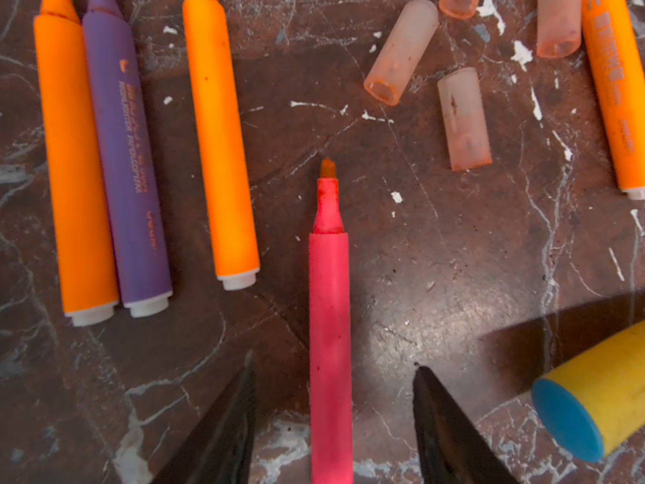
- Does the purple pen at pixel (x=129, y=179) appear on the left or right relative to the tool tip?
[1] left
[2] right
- [1]
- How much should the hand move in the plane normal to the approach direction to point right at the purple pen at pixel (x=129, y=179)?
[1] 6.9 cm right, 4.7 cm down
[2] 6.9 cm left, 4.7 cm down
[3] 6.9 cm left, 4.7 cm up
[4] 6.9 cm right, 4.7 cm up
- [3]
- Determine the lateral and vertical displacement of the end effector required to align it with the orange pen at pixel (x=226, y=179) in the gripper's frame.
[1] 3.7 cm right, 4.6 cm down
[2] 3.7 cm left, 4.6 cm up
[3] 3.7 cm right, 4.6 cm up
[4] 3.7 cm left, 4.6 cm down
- [2]
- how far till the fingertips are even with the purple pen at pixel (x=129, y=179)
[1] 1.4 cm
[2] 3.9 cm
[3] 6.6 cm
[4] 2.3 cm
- [2]
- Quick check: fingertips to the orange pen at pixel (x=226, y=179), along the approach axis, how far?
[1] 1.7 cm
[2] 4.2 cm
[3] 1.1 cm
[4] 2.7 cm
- [2]
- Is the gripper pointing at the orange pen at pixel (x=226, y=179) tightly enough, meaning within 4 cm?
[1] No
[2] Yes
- [1]
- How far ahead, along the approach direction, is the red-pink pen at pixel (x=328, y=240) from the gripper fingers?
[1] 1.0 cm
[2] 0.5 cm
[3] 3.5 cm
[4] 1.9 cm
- [3]
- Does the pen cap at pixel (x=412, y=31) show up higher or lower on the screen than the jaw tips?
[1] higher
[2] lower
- [1]
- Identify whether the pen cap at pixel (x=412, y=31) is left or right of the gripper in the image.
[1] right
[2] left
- [1]
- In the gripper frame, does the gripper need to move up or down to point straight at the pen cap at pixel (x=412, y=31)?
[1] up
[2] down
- [1]
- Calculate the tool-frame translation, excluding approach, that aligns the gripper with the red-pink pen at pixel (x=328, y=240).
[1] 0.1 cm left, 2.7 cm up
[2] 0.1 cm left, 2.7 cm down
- [1]
